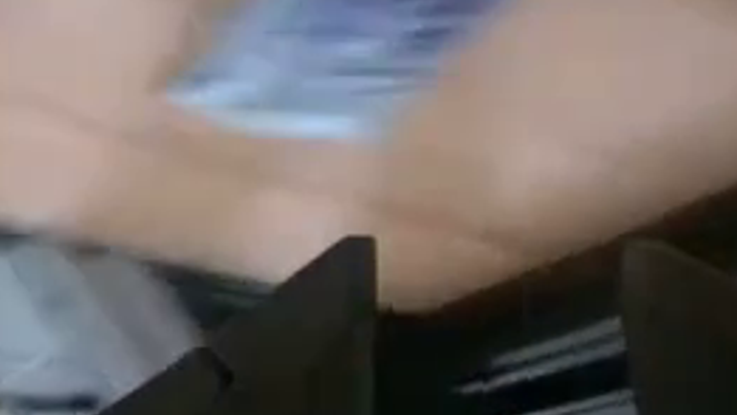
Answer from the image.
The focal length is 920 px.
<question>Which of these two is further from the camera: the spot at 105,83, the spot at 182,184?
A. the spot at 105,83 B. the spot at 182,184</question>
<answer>B</answer>
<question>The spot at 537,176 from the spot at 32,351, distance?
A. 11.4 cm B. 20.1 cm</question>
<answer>A</answer>
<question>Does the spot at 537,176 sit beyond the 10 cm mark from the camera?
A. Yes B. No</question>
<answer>A</answer>
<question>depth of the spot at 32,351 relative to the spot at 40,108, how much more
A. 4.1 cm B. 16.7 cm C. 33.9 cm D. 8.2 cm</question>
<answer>A</answer>
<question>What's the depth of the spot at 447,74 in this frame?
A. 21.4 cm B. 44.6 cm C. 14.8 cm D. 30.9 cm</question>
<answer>C</answer>
